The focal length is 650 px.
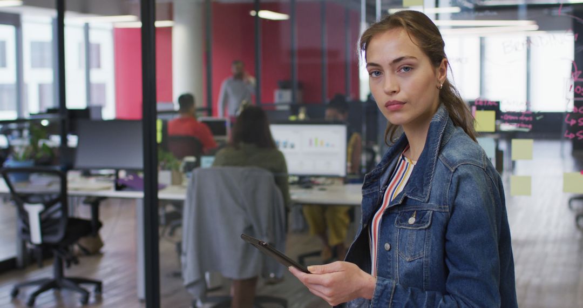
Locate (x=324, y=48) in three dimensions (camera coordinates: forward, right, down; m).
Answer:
(8.73, 0.44, -1.41)

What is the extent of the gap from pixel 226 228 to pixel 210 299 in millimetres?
431

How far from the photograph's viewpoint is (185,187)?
382cm

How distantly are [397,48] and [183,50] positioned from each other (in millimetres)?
2785

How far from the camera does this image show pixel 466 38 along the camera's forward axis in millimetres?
2918

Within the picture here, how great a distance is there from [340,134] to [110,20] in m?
6.13

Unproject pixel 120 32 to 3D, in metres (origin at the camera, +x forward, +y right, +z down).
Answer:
(9.80, -2.58, -1.82)

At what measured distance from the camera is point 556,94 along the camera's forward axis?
276cm

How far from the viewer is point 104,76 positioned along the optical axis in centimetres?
1223

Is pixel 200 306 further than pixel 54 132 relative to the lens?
No

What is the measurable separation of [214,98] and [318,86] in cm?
163

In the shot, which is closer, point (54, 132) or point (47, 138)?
point (47, 138)

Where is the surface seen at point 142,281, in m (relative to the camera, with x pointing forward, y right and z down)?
(4.54, -1.04, 0.89)

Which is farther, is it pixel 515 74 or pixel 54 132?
pixel 54 132

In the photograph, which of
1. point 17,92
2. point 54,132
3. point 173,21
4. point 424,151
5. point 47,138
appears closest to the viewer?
point 424,151

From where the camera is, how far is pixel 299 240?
3666 millimetres

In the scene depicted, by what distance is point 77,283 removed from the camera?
4.93 m

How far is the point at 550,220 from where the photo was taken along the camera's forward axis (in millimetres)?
2934

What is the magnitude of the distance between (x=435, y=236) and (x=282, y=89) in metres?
4.26

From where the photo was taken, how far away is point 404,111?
3.96ft

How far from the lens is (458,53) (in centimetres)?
292

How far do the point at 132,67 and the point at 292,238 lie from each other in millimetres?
8819

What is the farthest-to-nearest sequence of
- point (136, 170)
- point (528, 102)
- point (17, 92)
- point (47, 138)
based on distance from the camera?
point (17, 92) > point (47, 138) > point (136, 170) > point (528, 102)
